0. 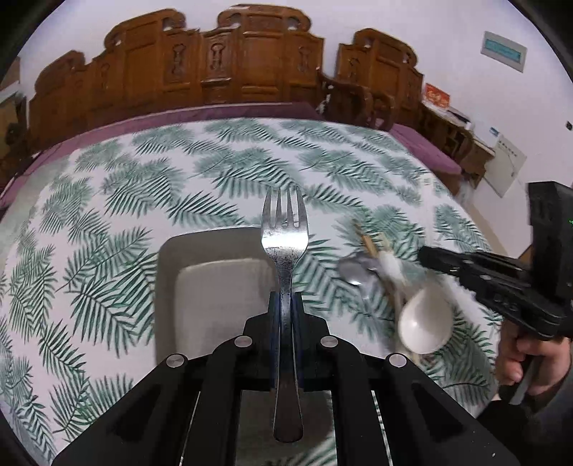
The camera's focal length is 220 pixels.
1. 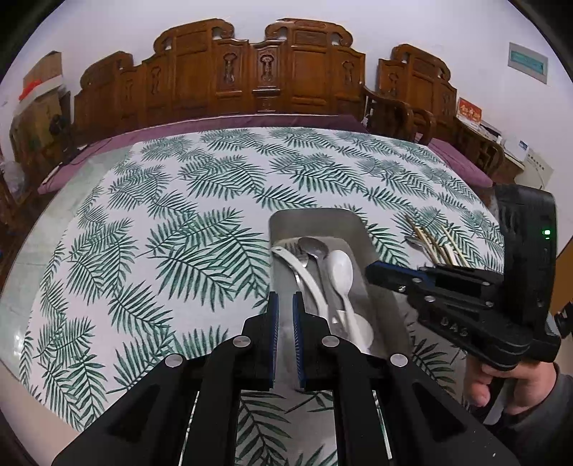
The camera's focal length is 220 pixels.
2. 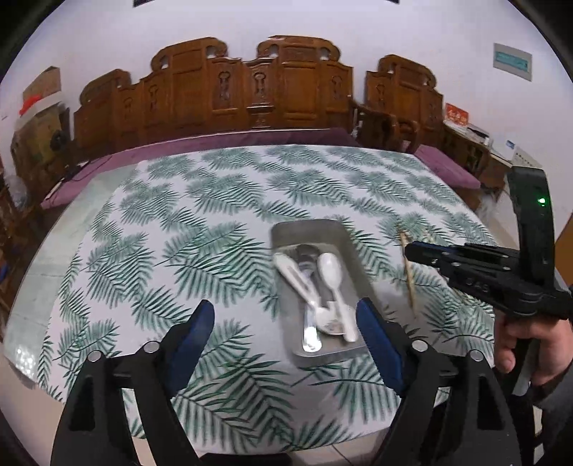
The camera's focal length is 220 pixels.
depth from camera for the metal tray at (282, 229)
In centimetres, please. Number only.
34.6
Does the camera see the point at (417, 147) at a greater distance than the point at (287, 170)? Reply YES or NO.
YES.
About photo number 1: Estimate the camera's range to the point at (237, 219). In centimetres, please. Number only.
34.3
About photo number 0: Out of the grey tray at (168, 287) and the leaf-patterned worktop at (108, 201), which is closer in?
grey tray
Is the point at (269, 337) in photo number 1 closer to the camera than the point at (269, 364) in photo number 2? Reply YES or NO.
YES.
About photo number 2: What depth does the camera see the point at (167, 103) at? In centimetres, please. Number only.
104.3
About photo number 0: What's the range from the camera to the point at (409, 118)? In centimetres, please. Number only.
122.1
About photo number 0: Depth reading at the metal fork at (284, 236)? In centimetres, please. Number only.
13.4
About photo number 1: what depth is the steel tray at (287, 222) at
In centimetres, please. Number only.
29.2
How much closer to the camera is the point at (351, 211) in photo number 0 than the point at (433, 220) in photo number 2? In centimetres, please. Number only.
11.0
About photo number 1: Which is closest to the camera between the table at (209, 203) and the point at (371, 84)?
table at (209, 203)
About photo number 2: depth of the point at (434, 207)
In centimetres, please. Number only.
49.9
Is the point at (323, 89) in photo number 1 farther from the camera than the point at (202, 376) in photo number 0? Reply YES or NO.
YES.
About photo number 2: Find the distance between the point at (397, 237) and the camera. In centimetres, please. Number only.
40.8
